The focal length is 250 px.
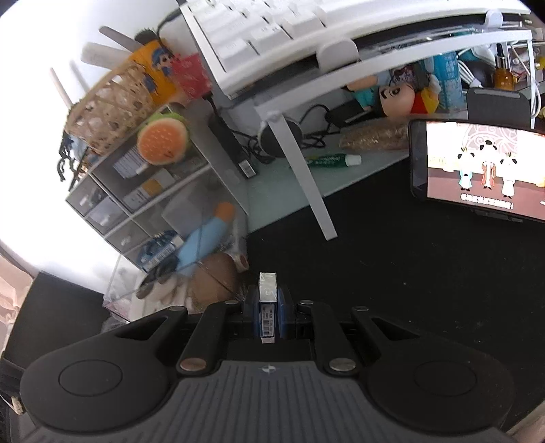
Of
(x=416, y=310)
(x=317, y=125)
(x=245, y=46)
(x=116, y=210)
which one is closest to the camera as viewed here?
(x=245, y=46)

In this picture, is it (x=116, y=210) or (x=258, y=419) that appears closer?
(x=258, y=419)

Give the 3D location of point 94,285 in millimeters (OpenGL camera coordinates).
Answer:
(-564, -182, -666)

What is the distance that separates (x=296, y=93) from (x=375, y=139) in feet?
0.624

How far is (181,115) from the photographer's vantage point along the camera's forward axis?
247mm

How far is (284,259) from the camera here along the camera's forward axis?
0.864 ft

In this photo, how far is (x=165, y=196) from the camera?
313 millimetres

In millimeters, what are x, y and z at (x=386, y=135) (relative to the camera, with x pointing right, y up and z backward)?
(152, 120, -284)

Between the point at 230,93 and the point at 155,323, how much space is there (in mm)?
138

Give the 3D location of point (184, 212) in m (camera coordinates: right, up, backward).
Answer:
(-0.097, 0.019, -0.280)

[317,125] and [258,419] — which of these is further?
[317,125]

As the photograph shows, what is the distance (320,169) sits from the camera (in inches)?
13.31

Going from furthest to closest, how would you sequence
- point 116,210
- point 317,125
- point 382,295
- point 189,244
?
point 317,125 → point 116,210 → point 189,244 → point 382,295

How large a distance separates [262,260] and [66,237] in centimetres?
59.9

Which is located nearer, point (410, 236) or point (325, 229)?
point (410, 236)

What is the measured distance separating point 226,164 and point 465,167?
29.9cm

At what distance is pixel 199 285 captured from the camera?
235 millimetres

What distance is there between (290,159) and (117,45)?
293 mm

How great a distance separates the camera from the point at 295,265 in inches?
9.91

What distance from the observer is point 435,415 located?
0.104 feet

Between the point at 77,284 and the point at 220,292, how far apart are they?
0.741 metres

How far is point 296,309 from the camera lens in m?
0.096

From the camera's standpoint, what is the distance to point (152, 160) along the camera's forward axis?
250 mm
